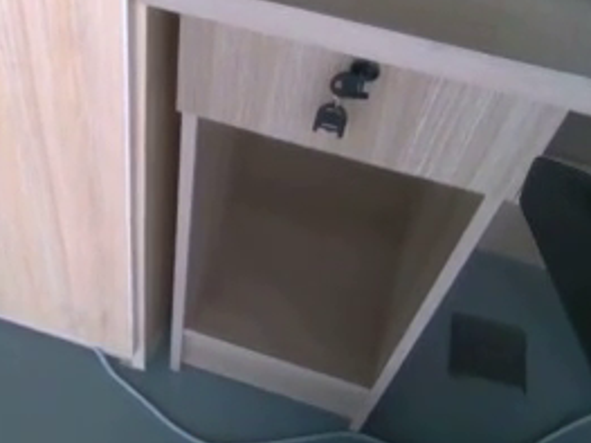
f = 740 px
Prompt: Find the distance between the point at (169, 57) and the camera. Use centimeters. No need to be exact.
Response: 65

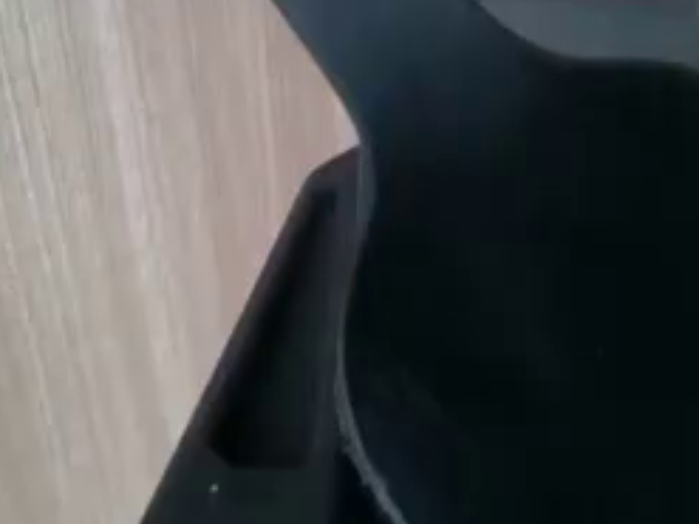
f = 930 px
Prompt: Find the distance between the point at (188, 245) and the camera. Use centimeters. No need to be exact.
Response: 44

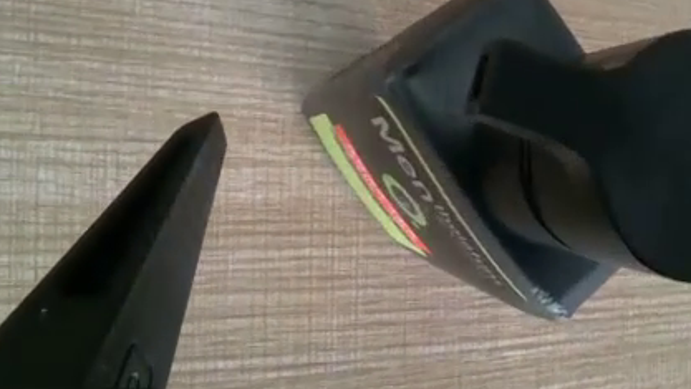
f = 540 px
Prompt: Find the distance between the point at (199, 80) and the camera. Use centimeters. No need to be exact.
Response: 17

